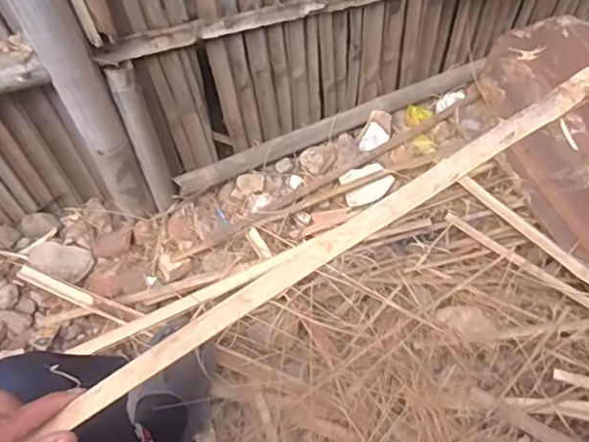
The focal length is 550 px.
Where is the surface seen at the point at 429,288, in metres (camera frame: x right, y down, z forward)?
(0.249, 0.125, 1.013)

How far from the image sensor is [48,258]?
106.4 centimetres

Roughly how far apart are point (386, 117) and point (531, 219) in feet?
1.216

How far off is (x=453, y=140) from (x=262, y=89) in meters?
0.456

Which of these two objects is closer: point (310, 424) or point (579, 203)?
point (310, 424)

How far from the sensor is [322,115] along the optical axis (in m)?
1.217

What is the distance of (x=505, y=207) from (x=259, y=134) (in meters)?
0.529

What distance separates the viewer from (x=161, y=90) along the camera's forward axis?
0.989 metres

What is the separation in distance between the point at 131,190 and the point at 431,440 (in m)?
0.706

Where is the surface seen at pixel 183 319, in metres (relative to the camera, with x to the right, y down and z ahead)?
(-0.202, 0.179, 0.985)

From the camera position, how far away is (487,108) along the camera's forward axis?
1258mm

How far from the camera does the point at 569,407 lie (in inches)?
34.80

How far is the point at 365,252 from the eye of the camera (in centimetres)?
106.0

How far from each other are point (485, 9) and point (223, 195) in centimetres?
71.3

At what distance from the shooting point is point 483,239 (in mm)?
1068

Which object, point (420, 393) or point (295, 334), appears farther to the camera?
point (295, 334)

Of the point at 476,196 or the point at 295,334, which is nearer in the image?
the point at 295,334

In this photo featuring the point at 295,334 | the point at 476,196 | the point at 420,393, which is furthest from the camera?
the point at 476,196

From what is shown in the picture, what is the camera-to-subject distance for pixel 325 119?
1.220 metres

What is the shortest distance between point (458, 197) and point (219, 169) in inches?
19.45

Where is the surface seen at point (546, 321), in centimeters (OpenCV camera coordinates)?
(44.5, 17.7, 97.5)

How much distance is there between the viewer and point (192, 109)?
105.3 centimetres

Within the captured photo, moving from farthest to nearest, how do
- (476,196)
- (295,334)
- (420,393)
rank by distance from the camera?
(476,196) → (295,334) → (420,393)
